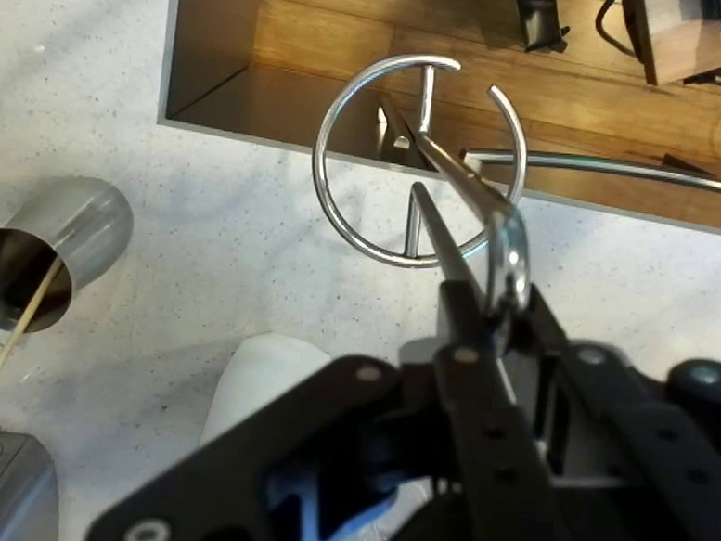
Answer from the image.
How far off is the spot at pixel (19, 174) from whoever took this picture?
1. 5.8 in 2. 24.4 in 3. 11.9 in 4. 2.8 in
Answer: 2
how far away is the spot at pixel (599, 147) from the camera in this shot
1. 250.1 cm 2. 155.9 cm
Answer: 2
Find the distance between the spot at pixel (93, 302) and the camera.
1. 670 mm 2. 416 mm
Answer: 1
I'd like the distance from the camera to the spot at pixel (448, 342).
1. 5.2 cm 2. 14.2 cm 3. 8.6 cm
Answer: 2
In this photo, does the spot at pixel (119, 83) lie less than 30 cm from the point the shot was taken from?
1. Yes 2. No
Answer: 2
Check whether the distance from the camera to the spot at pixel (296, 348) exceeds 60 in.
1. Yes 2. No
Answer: 2
